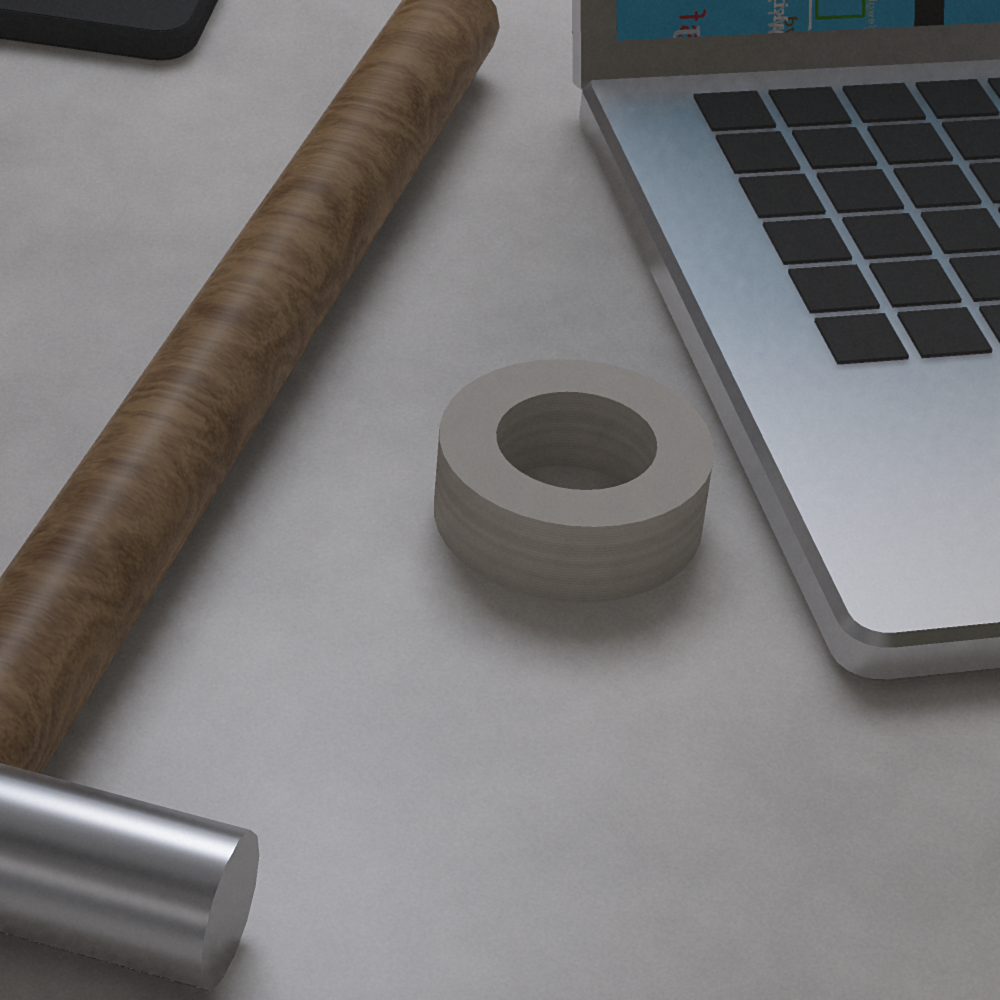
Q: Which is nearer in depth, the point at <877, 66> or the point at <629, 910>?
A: the point at <629, 910>
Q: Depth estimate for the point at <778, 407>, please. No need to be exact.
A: 58 centimetres
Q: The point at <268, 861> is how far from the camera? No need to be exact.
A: 48 centimetres
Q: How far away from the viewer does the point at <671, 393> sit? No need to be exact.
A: 57 centimetres
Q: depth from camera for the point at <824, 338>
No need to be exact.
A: 60 centimetres
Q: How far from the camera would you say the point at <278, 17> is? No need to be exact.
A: 71 centimetres
